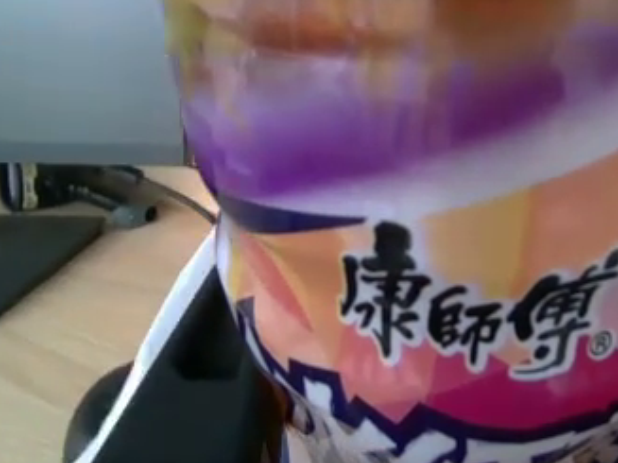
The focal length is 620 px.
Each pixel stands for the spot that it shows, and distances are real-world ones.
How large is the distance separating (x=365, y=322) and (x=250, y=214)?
0.056 feet

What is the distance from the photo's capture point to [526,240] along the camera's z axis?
0.188 ft

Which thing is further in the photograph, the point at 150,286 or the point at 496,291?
the point at 150,286

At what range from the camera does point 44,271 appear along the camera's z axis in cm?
58.9

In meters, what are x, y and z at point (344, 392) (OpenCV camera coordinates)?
(0.004, 0.018, 0.072)

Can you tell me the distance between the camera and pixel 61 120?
0.48 metres

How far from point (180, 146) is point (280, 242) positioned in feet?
1.32

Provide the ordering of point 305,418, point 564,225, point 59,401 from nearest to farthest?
1. point 564,225
2. point 305,418
3. point 59,401

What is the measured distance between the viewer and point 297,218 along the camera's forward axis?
6.4 centimetres

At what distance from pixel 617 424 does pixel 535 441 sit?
0.037 feet

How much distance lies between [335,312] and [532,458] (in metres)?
0.03

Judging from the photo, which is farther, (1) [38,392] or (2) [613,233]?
(1) [38,392]

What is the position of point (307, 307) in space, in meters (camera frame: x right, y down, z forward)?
(0.000, 0.008, 0.070)

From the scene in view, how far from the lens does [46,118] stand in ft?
1.58

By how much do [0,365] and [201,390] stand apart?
1.442 feet

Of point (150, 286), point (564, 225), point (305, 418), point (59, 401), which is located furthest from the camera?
point (150, 286)

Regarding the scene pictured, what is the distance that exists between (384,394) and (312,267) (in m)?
0.02

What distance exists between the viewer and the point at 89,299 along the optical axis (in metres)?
0.55

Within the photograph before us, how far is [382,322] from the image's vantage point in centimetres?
6.5

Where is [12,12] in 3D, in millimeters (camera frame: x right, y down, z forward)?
(-214, -160, 476)

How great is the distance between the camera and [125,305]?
53.9 centimetres

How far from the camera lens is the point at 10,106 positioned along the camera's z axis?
491 mm

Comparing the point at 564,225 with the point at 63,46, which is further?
the point at 63,46
